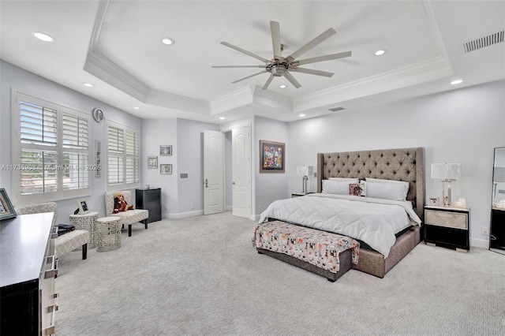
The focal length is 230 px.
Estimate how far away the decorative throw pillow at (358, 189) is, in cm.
452.7
